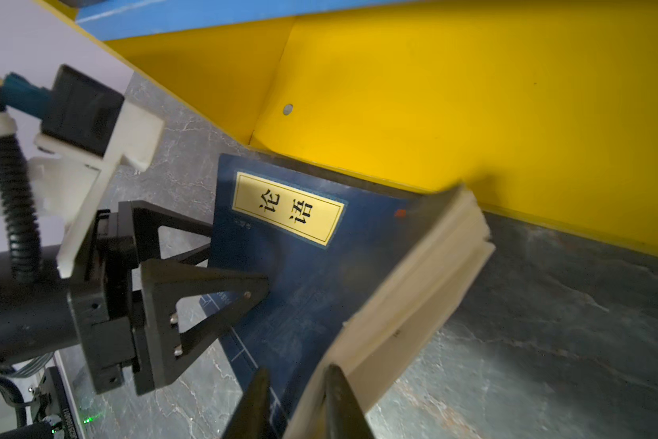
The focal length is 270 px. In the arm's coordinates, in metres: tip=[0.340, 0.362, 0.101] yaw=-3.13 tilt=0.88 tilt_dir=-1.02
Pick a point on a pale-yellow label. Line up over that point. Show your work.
Pale-yellow label: pixel (306, 214)
Going straight down, the gripper lands at: (369, 352)
Offset right in the image ≈ -0.030 m
Offset up in the image ≈ 0.081 m
Image right, in the arm's axes = (cos(yaw), sin(yaw)) = (cos(-3.13), sin(-3.13)) = (-1.000, -0.012)
Image up, in the arm's axes = (-sin(yaw), cos(yaw)) = (0.012, -1.000)
Move = offset right × image right + offset up × image up = -0.030 × (-1.000, -0.012) + 0.081 × (0.012, -1.000) = (0.031, -0.081) m
New position = tip + move = (0.340, 0.362) + (0.031, -0.081) = (0.371, 0.281) m
Length of the move = √(0.031² + (-0.081)²) = 0.087 m
Lined up already (within 0.02 m)? 0.087 ≥ 0.02, so no
